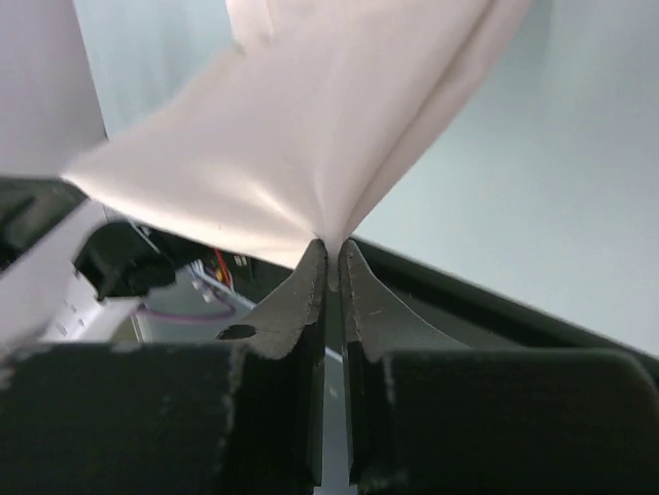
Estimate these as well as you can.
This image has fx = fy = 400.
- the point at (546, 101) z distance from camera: 245 mm.
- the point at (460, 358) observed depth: 40 mm.
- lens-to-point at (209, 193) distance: 208 mm.
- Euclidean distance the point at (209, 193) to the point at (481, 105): 187 mm.
